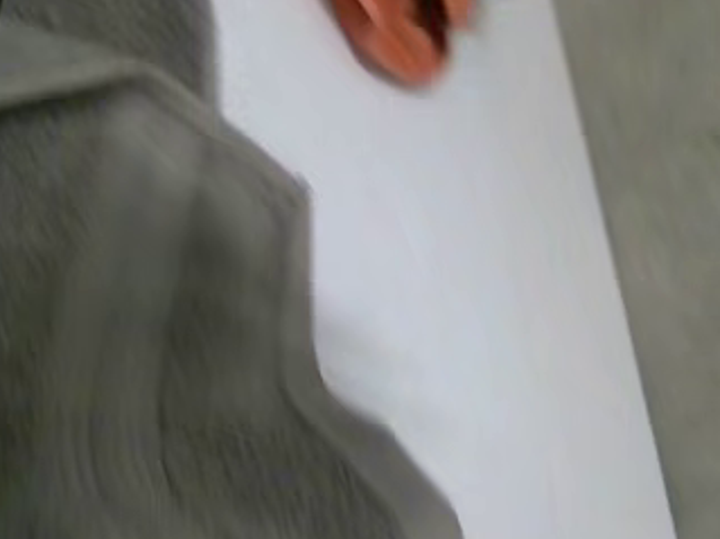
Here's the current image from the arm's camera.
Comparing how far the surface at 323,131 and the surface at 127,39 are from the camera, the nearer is the surface at 127,39.
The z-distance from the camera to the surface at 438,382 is 38.8 centimeters.
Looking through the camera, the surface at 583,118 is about 73.5 centimeters away.
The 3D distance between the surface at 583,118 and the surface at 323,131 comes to 41.0 centimeters.
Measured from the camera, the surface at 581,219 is 63.9 centimeters away.
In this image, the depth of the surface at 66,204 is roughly 25.0 centimeters.
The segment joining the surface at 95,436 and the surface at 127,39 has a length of 13.3 centimeters.
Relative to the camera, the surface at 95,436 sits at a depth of 23.3 centimeters.
